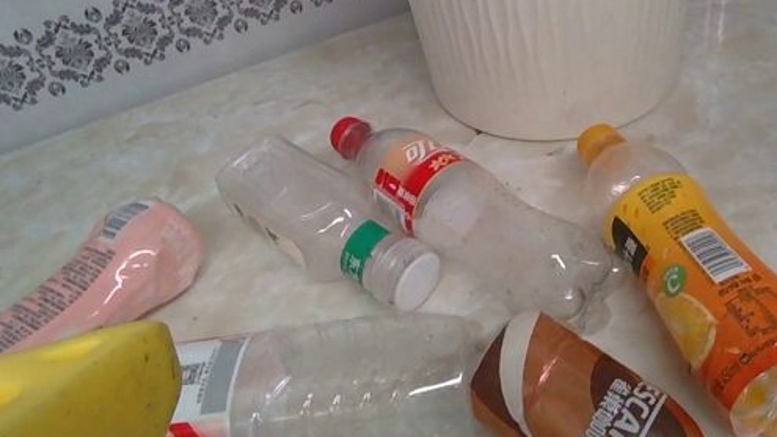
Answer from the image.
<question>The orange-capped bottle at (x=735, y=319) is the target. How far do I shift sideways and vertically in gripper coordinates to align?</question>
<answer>Right: 11.0 centimetres and down: 12.0 centimetres</answer>
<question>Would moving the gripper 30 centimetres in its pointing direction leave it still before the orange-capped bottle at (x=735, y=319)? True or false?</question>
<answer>False</answer>
